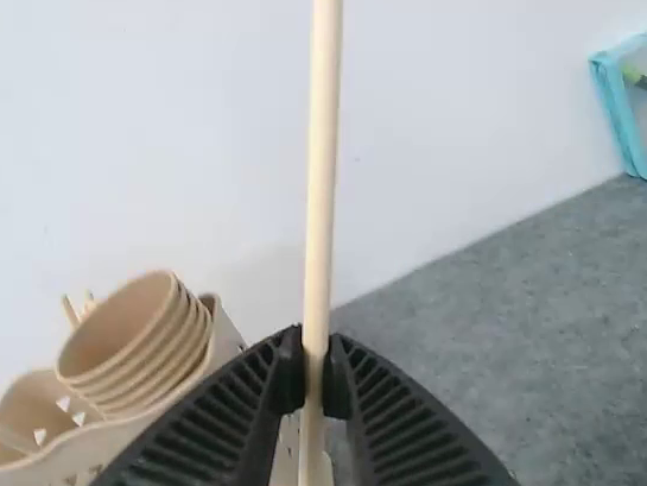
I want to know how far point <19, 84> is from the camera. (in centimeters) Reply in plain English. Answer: Roughly 39.7 centimeters.
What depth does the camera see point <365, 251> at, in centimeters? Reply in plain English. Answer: I'd say 49.5 centimeters.
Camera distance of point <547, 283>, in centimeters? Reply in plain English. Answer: I'd say 40.8 centimeters.
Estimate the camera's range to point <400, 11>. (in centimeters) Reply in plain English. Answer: 40.8 centimeters from the camera.
